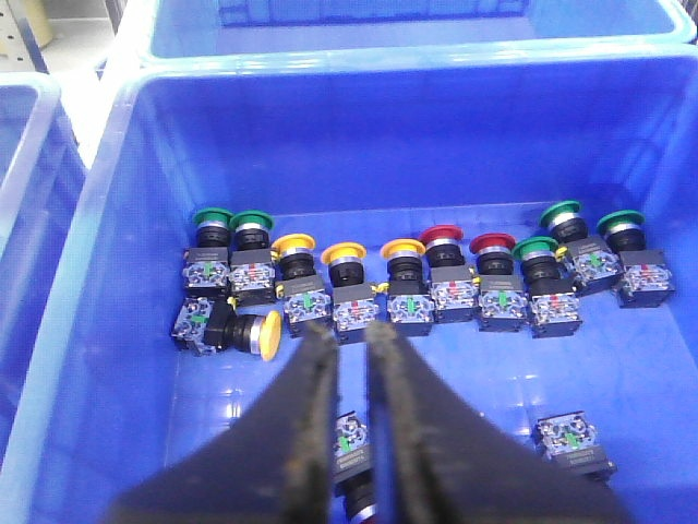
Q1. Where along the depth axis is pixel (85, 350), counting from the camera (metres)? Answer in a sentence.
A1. Pixel (85, 350) has a depth from the camera of 0.271 metres.

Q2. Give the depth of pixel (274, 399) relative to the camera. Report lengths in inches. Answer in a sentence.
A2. Measured from the camera, pixel (274, 399) is 3.6 inches away.

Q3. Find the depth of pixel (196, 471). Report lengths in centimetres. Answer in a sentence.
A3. In this image, the depth of pixel (196, 471) is roughly 6.7 centimetres.

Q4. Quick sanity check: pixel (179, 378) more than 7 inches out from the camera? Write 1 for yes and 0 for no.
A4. 1

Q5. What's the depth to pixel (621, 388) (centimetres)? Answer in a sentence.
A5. Measured from the camera, pixel (621, 388) is 40.3 centimetres away.

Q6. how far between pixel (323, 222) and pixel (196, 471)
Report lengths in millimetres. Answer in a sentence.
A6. The straight-line distance between pixel (323, 222) and pixel (196, 471) is 428 millimetres.

